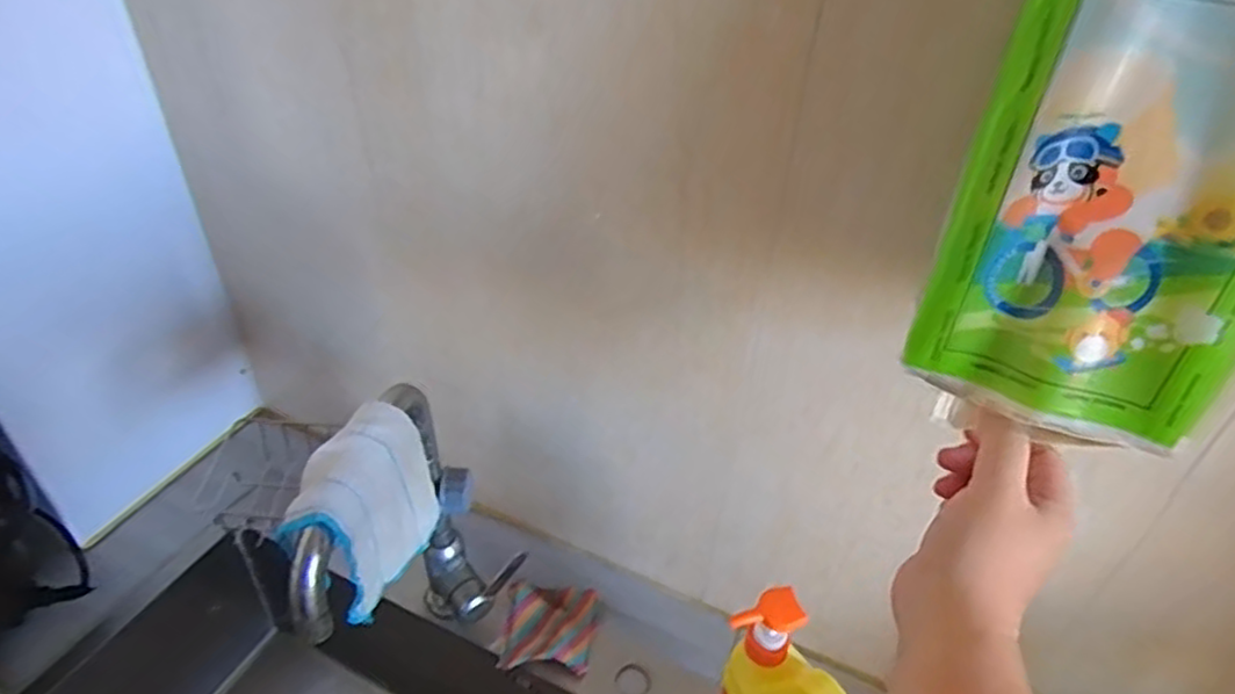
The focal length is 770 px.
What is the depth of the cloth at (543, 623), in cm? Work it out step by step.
Edge pixels: (504, 624), (595, 634)
Physical span ≈ 9.5 cm
Span in pixels = √((595 − 504)² + (634 − 624)²) = 92 px
Depth = focal length × physical span ÷ span in pixels = 770 × 9.5 ÷ 92 = 79.5 cm
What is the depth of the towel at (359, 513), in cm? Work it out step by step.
Edge pixels: (388, 403), (281, 546)
Physical span ≈ 13.0 cm
Span in pixels = √((388 − 281)² + (546 − 403)²) = 179 px
Depth = focal length × physical span ÷ span in pixels = 770 × 13.0 ÷ 179 = 55.9 cm
